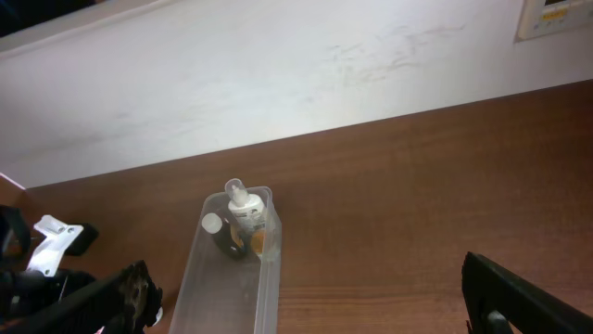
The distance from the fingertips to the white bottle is 44.0 cm.
